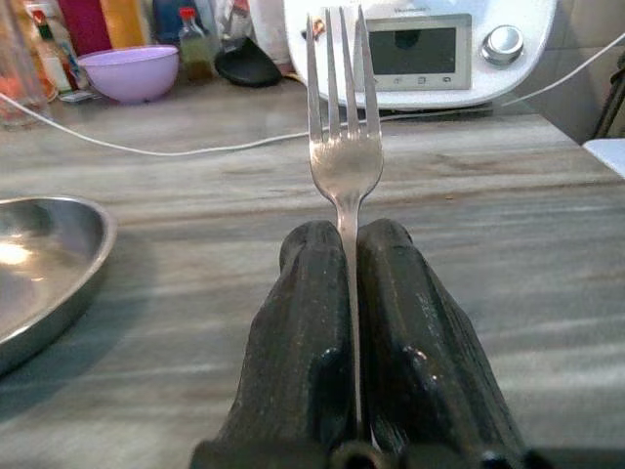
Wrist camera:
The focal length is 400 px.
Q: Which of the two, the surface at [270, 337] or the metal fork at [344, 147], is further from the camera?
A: The metal fork at [344, 147]
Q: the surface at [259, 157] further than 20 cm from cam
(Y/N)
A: Y
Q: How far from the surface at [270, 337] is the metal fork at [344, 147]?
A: Around 7.8 cm
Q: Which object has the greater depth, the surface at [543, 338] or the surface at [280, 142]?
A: The surface at [280, 142]
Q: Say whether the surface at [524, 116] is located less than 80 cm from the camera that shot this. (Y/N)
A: Y
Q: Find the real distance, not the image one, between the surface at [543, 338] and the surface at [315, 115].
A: Around 12.6 cm
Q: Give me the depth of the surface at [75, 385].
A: Around 15.4 cm
